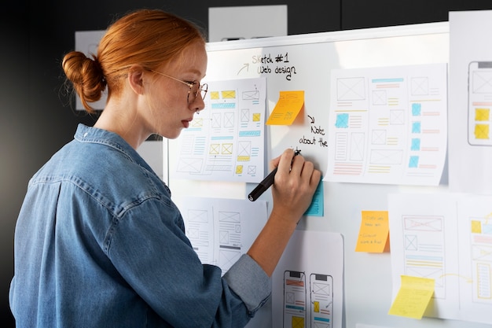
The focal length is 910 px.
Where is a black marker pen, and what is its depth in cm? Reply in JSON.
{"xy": [266, 183], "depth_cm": 183.9}
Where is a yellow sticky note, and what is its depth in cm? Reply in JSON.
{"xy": [413, 296], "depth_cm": 173.3}
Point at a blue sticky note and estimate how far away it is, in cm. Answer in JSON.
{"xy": [317, 202], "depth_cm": 185.2}
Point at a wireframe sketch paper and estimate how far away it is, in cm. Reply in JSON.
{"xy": [387, 125], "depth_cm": 176.7}
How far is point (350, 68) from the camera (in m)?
1.807
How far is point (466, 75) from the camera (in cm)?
167.2
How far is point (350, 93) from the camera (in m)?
1.803
